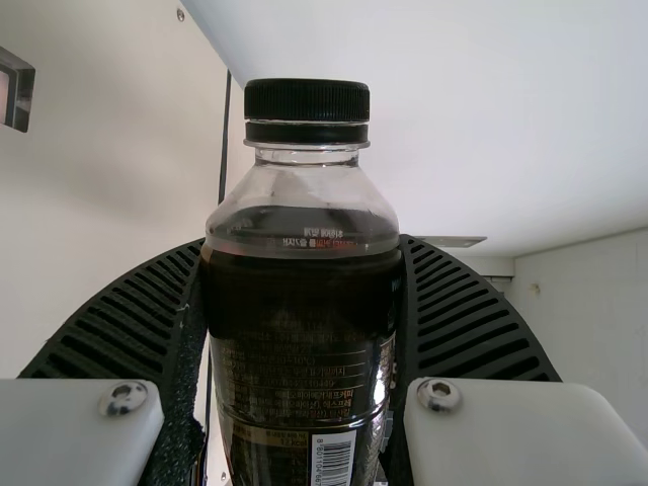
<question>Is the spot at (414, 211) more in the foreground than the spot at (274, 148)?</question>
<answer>no</answer>
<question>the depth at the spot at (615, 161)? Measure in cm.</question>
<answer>90.0 cm</answer>
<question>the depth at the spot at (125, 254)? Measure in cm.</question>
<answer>39.9 cm</answer>
